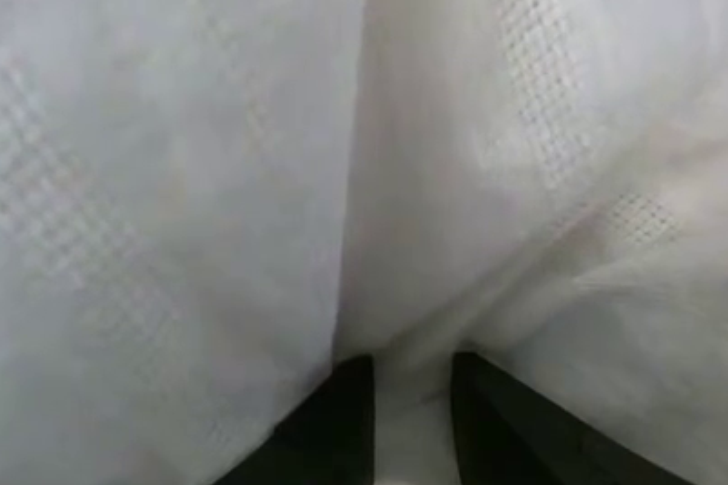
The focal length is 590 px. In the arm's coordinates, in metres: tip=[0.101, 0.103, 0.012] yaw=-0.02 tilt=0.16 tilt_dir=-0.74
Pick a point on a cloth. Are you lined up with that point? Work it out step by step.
Cloth: pixel (173, 175)
Going straight down, the gripper lands at: (416, 384)
Offset right in the image ≈ -0.037 m
Offset up in the image ≈ 0.043 m
Image right, in the arm's axes = (cos(yaw), sin(yaw)) = (cos(-0.02), sin(-0.02)) = (1.000, -0.020)
Image up, in the arm's axes = (-sin(yaw), cos(yaw)) = (0.020, 1.000)
Move = offset right · image right + offset up · image up = -0.037 · (1.000, -0.020) + 0.043 · (0.020, 1.000) = (-0.036, 0.044) m
New position = tip + move = (0.101, 0.103) + (-0.036, 0.044) = (0.065, 0.147) m
Distance to move = √((-0.036)² + 0.044²) = 0.057 m
Lined up (within 0.02 m)? 0.057 ≥ 0.02, so no
